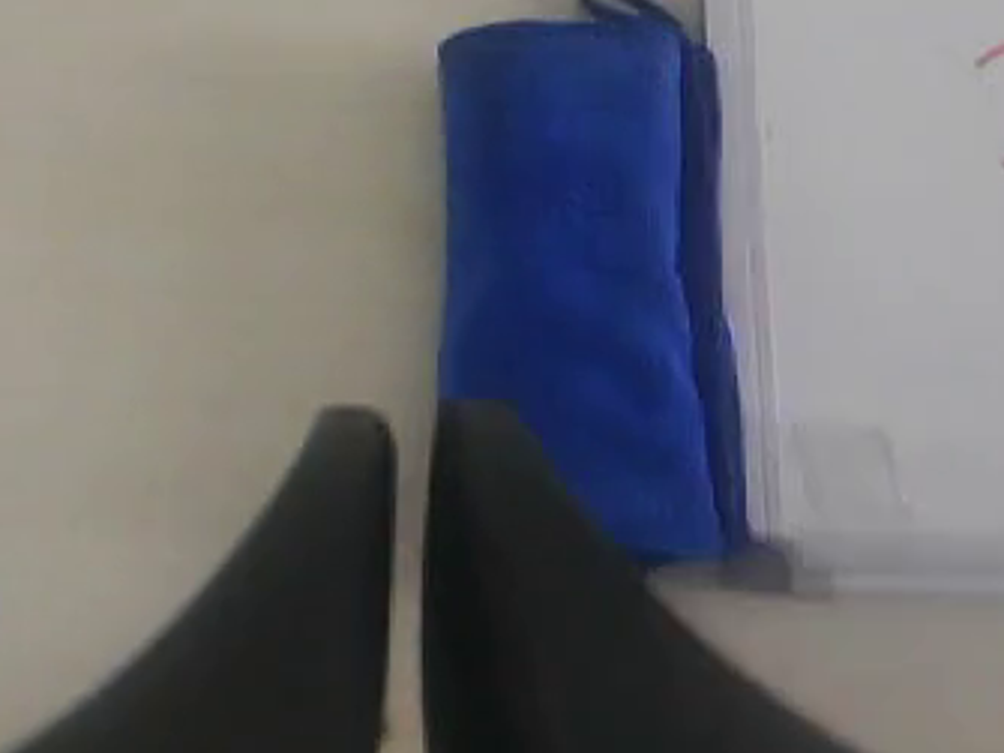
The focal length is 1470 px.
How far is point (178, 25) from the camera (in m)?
0.458
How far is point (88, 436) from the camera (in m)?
0.431
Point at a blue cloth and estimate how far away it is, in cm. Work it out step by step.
Location: (570, 283)
Edge pixels: (445, 287), (720, 266)
Apparent size = √((720 - 445)² + (287 - 266)²) = 276 px
Actual size ≈ 7.4 cm
Depth = focal length · actual size / apparent size = 1470 · 7.4 / 276 = 39.4 cm
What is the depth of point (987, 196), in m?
0.411
